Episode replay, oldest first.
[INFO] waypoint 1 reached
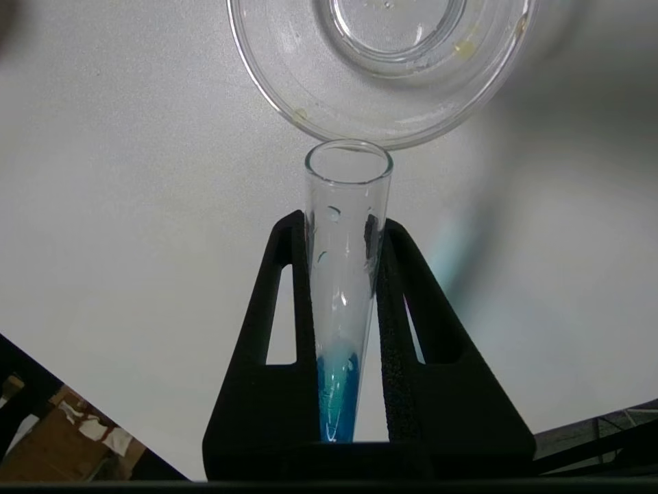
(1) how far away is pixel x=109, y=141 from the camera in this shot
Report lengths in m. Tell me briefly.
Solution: About 0.232 m from the camera.
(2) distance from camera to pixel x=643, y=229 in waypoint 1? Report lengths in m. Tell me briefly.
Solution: Pixel x=643, y=229 in waypoint 1 sits about 0.178 m away.
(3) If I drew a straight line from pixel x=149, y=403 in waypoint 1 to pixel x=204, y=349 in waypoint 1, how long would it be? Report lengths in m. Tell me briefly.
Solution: They're about 0.113 m apart.
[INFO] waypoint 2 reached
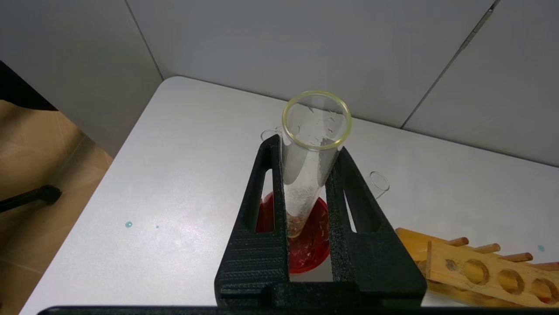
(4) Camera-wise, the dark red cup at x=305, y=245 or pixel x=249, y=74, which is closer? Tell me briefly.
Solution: The dark red cup at x=305, y=245, by the look of it.
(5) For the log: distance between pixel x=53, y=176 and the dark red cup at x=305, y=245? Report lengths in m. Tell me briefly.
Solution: Somewhere around 1.282 m.
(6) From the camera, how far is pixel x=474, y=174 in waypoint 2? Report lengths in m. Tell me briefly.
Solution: Somewhere near 0.401 m.
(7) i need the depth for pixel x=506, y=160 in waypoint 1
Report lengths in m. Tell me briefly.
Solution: 0.178 m.
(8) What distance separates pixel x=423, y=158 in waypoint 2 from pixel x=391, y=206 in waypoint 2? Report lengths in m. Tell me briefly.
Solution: Around 0.096 m.
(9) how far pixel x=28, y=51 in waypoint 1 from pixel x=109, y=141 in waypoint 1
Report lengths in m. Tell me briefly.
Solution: About 0.058 m, straight-line.
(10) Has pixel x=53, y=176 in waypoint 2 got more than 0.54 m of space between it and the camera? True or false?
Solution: true
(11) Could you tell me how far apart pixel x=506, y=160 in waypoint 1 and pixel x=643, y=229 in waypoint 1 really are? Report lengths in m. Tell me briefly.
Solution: My estimate is 0.059 m.
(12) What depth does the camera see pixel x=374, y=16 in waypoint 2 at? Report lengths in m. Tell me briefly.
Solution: 0.292 m or so.
